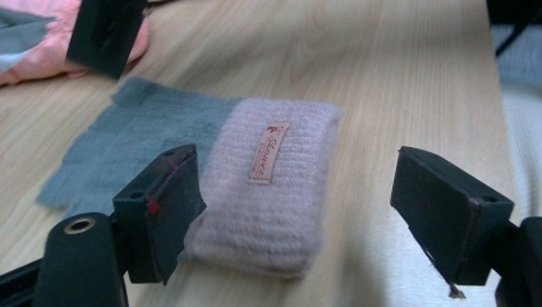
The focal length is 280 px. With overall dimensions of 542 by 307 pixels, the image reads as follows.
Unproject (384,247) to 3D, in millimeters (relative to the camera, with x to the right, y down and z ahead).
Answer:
(49, 41, 121)

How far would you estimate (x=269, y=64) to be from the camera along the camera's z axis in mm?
214

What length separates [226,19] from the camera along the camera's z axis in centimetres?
27.0

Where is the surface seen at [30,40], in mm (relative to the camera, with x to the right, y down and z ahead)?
(-199, -94, 228)

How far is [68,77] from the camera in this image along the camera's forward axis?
0.808 feet

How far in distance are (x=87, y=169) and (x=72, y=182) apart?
10 mm

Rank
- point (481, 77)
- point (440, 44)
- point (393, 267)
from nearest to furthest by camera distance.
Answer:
point (393, 267), point (481, 77), point (440, 44)

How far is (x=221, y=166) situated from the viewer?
139mm

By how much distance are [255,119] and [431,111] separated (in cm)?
10.4

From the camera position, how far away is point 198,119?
172mm

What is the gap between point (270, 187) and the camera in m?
0.126

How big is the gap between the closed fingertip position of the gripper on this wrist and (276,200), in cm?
1.7

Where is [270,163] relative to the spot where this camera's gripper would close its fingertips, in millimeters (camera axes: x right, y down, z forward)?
(-10, -3, 20)

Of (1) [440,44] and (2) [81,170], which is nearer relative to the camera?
(2) [81,170]

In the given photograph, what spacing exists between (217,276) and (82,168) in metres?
0.106

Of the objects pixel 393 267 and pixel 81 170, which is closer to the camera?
pixel 393 267

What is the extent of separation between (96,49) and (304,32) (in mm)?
161

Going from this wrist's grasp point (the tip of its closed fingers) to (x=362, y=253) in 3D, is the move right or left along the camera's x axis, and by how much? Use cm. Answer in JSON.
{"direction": "right", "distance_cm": 3.0}

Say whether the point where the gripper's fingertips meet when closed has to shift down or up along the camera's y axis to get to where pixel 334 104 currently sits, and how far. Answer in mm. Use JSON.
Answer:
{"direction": "up", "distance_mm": 39}

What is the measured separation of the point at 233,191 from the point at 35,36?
23.3 cm

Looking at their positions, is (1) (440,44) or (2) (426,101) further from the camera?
(1) (440,44)

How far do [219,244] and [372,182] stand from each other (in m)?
0.081

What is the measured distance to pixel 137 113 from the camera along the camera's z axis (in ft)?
0.608

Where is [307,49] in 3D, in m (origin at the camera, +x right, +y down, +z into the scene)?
(0.029, -0.083, 0.219)

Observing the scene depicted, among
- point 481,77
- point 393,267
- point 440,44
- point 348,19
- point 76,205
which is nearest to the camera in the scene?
point 393,267

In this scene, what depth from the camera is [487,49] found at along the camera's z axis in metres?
0.189

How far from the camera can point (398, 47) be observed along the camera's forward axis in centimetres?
20.4
